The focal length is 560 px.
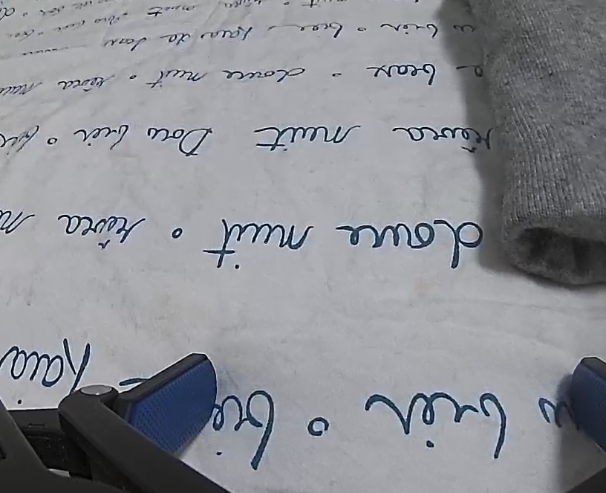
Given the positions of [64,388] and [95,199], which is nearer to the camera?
[64,388]

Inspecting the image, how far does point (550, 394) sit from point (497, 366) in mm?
17

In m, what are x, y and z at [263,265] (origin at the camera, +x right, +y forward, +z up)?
(-0.013, 0.182, -0.006)

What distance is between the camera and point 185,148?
24.4cm

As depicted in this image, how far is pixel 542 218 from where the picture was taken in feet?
0.491

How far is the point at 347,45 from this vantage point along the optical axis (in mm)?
315

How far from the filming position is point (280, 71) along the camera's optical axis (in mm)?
300

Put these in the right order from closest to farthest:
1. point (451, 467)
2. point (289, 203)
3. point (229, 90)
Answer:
point (451, 467), point (289, 203), point (229, 90)

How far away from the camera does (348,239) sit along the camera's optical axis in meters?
0.186

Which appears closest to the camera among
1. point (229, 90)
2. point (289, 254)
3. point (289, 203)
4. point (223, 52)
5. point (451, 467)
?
point (451, 467)

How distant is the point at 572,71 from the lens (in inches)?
7.62

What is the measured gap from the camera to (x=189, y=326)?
166mm

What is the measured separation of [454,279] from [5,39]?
48.0cm

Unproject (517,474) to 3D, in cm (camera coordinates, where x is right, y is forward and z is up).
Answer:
(4.9, 11.7, -5.5)

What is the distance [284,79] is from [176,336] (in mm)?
171

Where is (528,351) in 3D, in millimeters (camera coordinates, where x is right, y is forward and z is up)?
(62, 143, -30)

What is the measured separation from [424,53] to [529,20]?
0.284 feet

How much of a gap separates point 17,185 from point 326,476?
0.203m

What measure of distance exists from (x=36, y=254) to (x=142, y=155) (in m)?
0.069

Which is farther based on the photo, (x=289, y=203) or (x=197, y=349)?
(x=289, y=203)

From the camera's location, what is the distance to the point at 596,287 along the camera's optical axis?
0.509ft

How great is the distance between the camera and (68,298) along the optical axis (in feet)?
0.596

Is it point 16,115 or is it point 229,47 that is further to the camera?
point 229,47
